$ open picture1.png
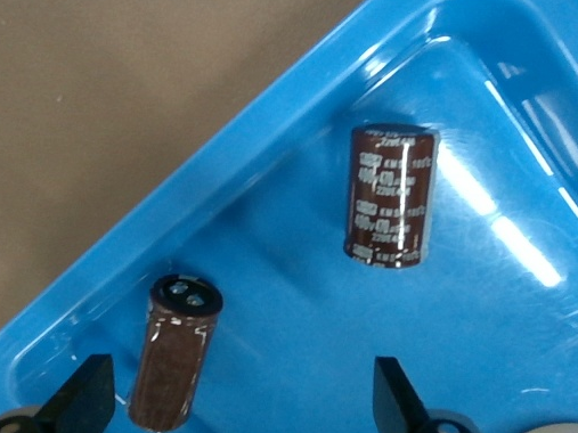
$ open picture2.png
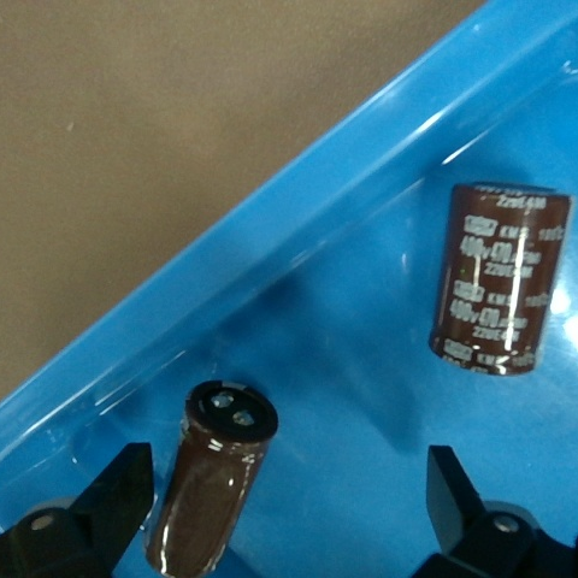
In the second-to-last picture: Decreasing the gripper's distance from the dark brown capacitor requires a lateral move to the left.
